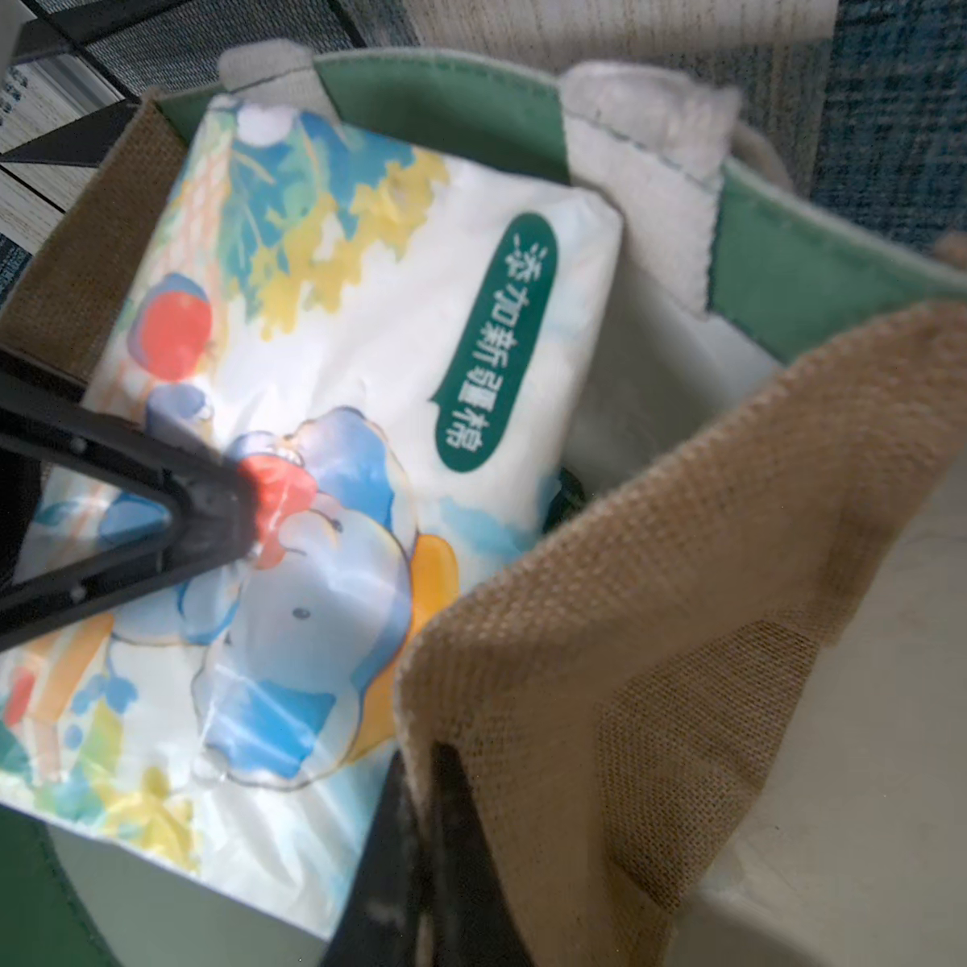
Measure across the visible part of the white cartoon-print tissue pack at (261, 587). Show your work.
Real span ≈ 15.3 cm
Edge pixels: (148, 857), (442, 155)
Span in the image = √((442 − 148)² + (857 − 155)²) = 761 px
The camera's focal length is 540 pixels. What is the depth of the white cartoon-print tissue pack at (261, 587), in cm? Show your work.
Depth = focal length × real span / span in the image = 540 × 15.3 / 761 = 10.9 cm
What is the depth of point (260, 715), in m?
0.115
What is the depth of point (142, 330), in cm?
12.6
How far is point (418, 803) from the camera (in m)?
0.079
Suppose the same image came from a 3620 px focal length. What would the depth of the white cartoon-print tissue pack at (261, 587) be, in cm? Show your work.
Depth = focal length × real span / span in the image = 3620 × 15.3 / 761 = 72.8 cm
